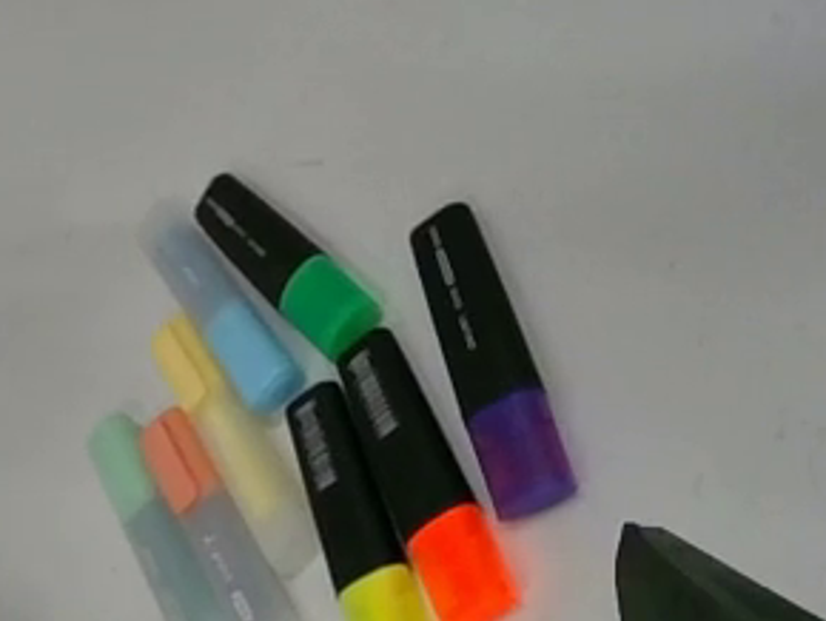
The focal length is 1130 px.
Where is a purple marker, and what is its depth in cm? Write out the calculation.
Position in the image: (502, 391)
Endpoints: (451, 373), (529, 346)
Apparent span = sqrt((529 - 451)^2 + (373 - 346)^2) = 83 px
True span: about 2.5 cm
Distance from the camera = focal length * true span / apparent span = 1130 * 2.5 / 83 = 34.0 cm
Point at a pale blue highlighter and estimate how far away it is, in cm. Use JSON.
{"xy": [260, 368], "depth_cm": 39.7}
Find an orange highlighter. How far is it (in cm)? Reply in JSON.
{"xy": [243, 576], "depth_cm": 39.3}
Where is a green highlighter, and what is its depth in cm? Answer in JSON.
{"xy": [274, 254], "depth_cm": 40.4}
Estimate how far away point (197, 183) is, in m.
0.465
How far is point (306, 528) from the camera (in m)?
0.390
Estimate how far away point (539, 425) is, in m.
0.325
